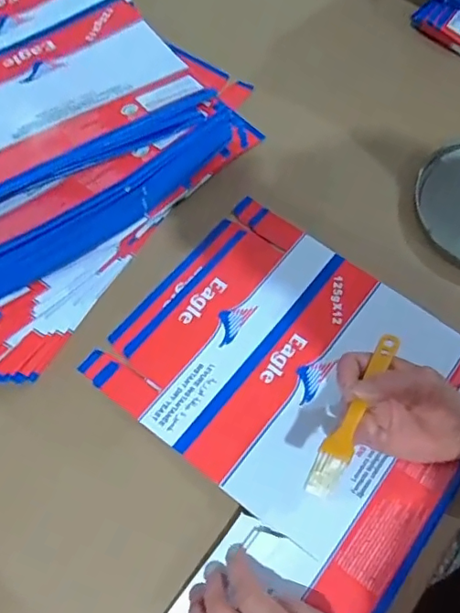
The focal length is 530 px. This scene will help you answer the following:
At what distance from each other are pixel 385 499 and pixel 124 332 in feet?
0.869

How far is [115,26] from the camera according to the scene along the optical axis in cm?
58.2

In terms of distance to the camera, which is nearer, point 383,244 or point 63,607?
point 63,607

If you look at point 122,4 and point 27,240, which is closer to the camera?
point 27,240

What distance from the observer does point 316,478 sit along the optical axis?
0.331 meters

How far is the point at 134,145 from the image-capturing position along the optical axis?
0.484 metres

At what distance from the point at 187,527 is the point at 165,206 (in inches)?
11.52

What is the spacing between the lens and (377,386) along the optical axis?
0.362 meters

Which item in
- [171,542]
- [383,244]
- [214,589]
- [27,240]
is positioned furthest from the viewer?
[383,244]

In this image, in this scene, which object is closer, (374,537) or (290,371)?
(374,537)

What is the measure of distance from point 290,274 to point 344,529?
234mm

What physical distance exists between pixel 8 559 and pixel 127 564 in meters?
0.087

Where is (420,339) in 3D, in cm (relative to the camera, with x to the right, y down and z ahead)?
(17.7, 3.2, 46.6)

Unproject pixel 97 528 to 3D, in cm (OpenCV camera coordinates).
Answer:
(-10.0, 17.3, 41.0)

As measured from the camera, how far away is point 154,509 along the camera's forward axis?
0.414 metres

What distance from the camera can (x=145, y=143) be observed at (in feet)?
1.595

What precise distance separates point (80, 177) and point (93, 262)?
0.073 m

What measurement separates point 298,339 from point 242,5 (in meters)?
0.524

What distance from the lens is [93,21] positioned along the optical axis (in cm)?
58.9

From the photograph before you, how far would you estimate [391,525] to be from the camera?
0.387m

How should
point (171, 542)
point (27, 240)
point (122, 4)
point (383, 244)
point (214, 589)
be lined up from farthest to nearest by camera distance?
1. point (122, 4)
2. point (383, 244)
3. point (27, 240)
4. point (171, 542)
5. point (214, 589)

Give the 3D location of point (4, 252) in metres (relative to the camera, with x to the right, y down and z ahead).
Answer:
(-0.171, -0.040, 0.435)

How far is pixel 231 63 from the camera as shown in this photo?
0.822m
